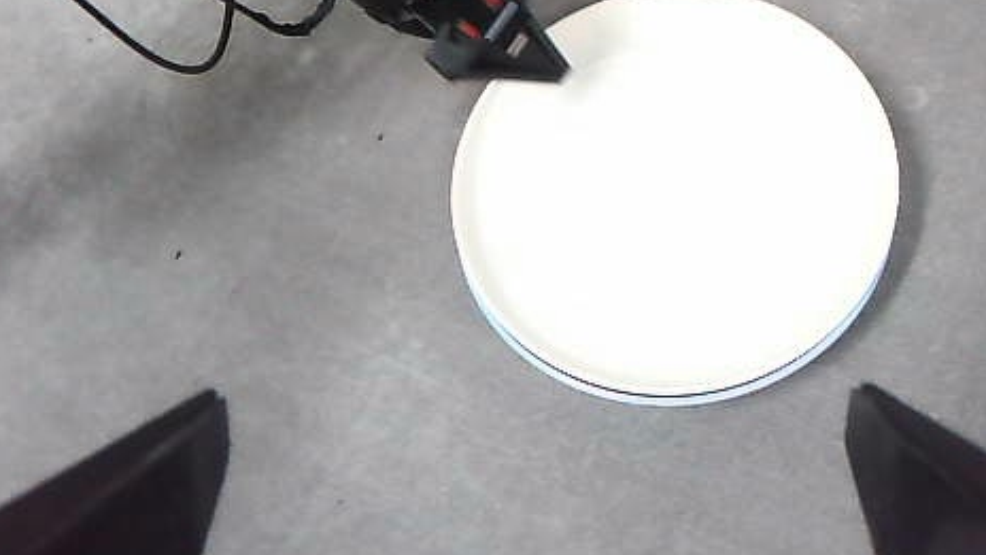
Counting only the direction the gripper points, the white plate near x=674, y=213 is ahead of the jaw tips by 13 inches.
To bring the tool in line with the white plate, nudge it right.
